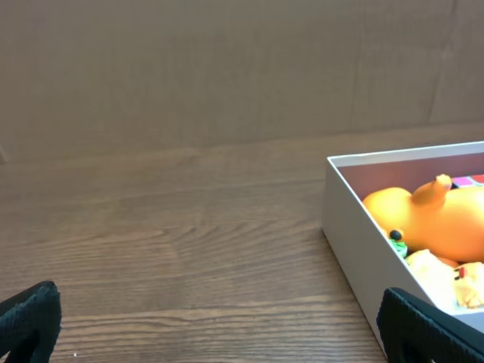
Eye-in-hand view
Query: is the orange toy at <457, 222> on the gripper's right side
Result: Yes.
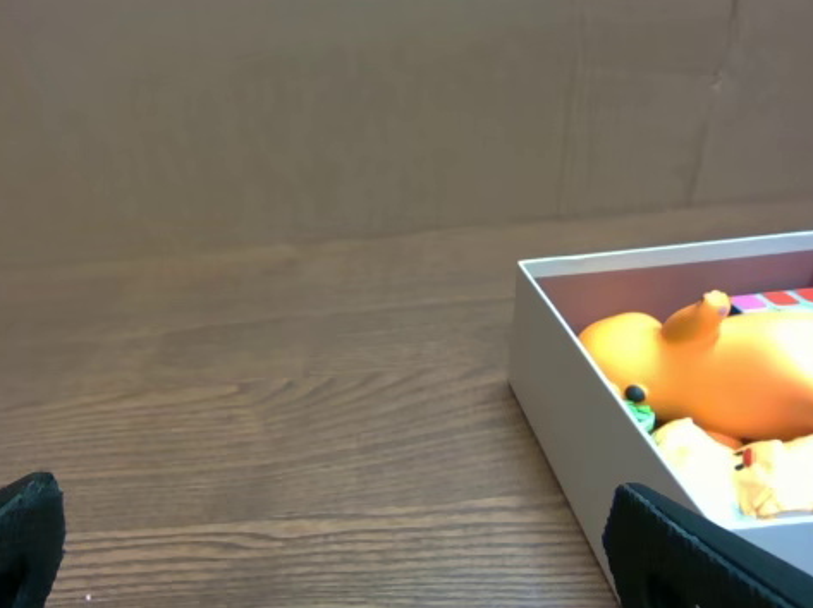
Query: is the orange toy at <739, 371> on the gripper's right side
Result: Yes.
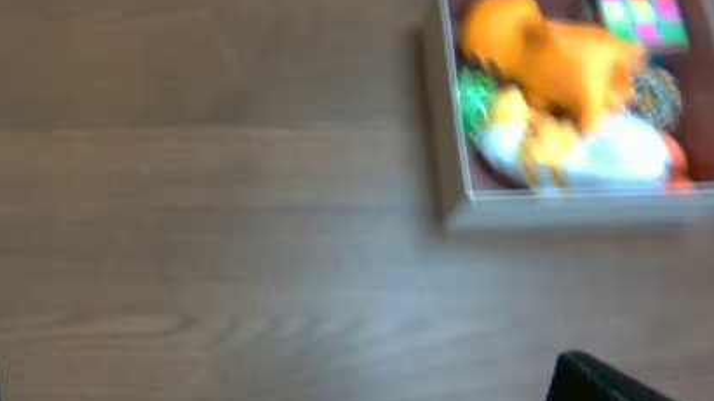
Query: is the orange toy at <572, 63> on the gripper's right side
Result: Yes.
